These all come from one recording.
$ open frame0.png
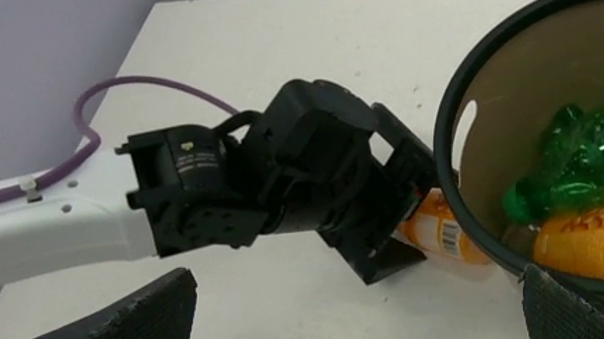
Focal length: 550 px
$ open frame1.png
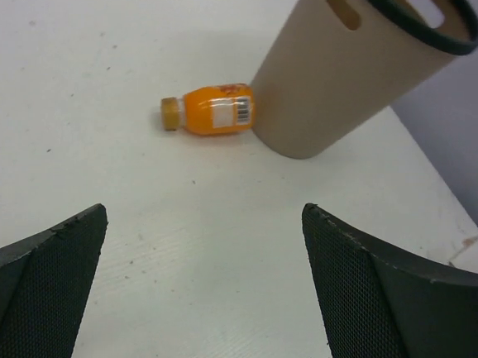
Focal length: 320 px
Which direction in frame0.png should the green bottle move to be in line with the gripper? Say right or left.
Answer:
left
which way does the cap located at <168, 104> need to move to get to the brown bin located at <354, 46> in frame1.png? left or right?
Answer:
right
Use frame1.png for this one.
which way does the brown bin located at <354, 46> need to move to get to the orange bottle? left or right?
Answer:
left
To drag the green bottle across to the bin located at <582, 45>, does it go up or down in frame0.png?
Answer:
up
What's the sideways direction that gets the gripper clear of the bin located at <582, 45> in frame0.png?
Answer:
left
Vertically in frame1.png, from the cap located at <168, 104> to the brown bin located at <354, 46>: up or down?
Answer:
up
